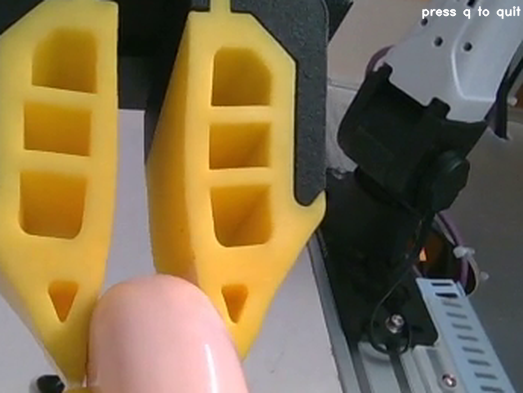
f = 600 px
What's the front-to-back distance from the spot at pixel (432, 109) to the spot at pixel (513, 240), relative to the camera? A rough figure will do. 20 cm.
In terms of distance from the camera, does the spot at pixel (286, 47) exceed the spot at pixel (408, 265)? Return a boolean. False
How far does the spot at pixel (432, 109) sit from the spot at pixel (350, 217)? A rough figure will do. 11 cm.
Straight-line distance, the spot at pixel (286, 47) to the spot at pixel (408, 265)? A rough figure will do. 39 cm.
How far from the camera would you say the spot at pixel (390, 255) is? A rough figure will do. 47 cm.
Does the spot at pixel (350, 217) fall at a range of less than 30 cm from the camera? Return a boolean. False
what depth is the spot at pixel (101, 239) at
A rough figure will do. 9 cm.
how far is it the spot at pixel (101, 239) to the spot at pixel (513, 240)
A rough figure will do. 57 cm.
